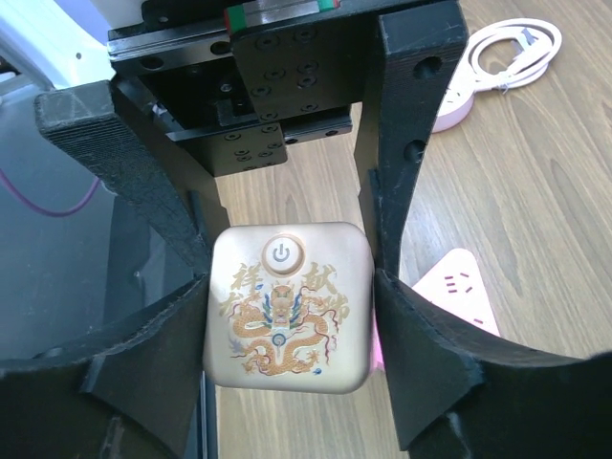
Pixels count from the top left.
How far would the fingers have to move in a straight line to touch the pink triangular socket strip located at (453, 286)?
0.229 metres
